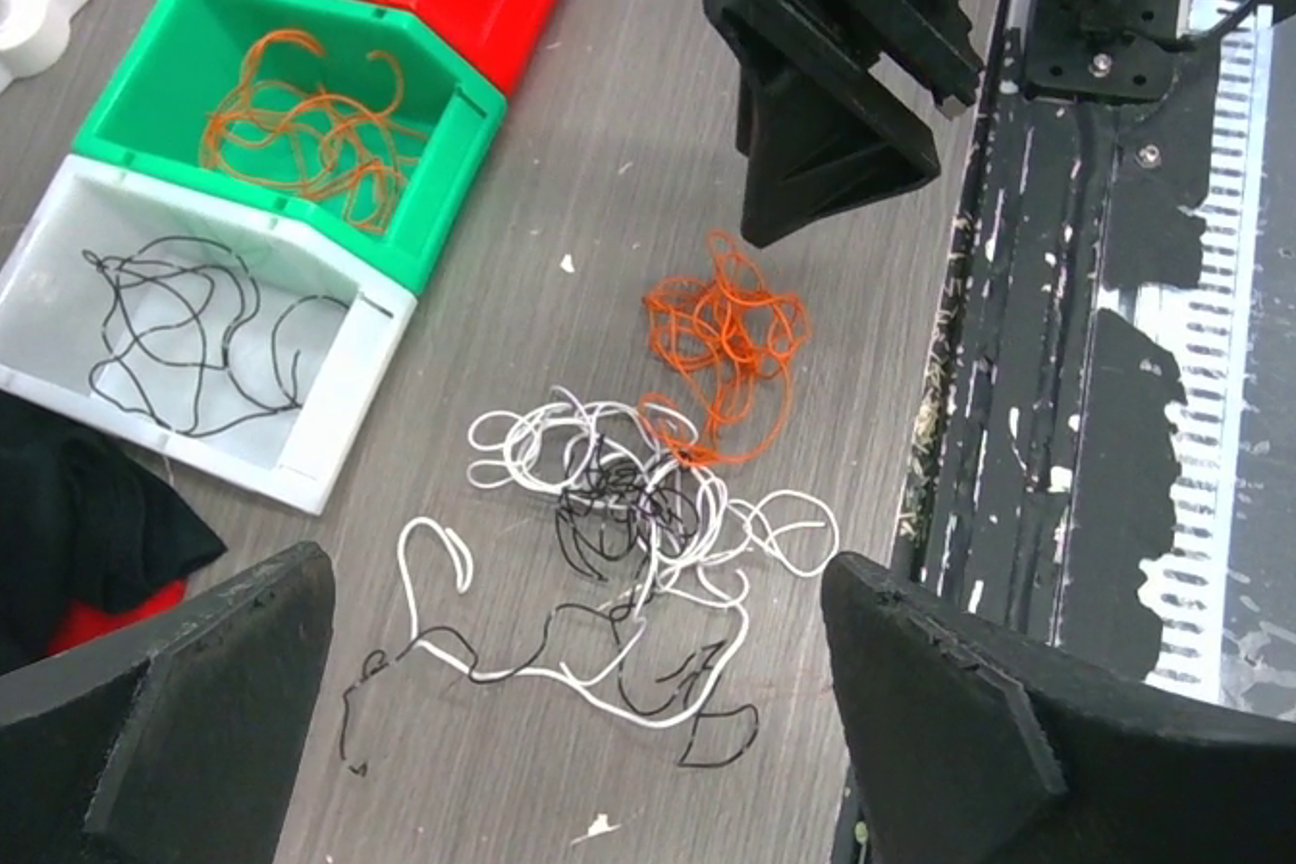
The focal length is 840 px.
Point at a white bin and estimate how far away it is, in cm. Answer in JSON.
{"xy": [182, 319], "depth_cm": 45.6}
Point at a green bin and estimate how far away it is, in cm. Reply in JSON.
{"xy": [182, 64], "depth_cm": 44.4}
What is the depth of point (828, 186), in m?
0.295
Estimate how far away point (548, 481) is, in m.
0.417
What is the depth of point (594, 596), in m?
0.401
